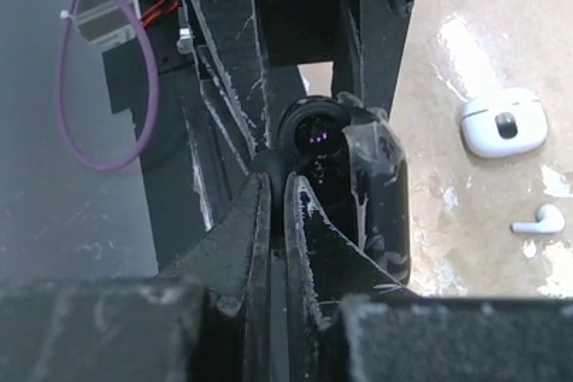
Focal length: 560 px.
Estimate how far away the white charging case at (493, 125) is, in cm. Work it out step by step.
Physical span ≈ 5.4 cm
Edges: (462, 134), (543, 113)
Span in the image = √((543 − 462)² + (134 − 113)²) = 84 px
Depth = focal length × physical span / span in the image = 560 × 5.4 / 84 = 36.0 cm
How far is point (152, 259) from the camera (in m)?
0.43
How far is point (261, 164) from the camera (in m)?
0.17
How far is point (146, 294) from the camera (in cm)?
3.3
